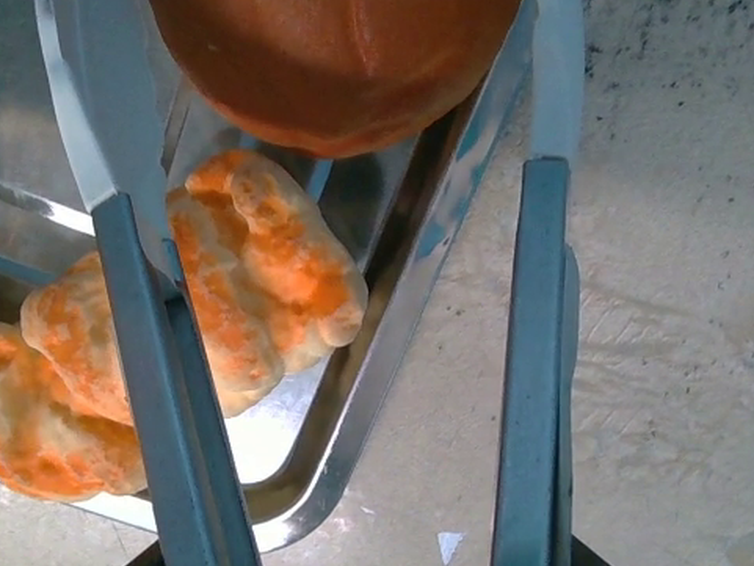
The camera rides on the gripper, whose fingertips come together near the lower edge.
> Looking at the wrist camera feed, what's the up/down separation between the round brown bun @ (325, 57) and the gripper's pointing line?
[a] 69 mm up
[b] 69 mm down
[a] 69 mm up
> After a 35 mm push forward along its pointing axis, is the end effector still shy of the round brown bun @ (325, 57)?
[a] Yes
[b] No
[a] Yes
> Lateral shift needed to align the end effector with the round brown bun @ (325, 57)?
9 mm left.
